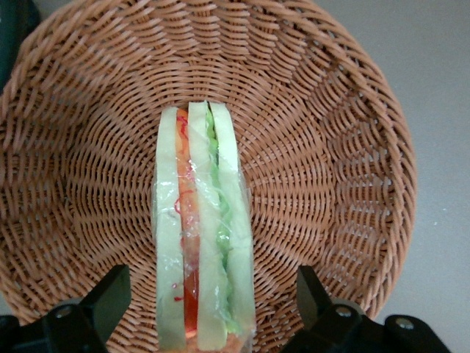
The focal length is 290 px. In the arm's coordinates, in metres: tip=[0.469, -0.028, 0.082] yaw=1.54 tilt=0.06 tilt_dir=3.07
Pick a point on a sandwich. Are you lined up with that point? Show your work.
Sandwich: at (202, 243)
Where the gripper would land: (215, 271)
Offset right in the image ≈ -0.005 m
Offset up in the image ≈ 0.024 m
Image right, in the arm's axes = (cos(yaw), sin(yaw)) = (cos(1.54), sin(1.54)) = (0.031, 1.000)
Image up, in the arm's axes = (-sin(yaw), cos(yaw)) = (-1.000, 0.031)
Move = offset right × image right + offset up × image up = -0.005 × (0.031, 1.000) + 0.024 × (-1.000, 0.031) = (-0.024, -0.004) m
Goal = tip + move = (0.469, -0.028) + (-0.024, -0.004) = (0.445, -0.032) m
Distance to move = √((-0.024)² + (-0.004)²) = 0.024 m
Lined up (within 0.02 m)? 0.024 ≥ 0.02, so no
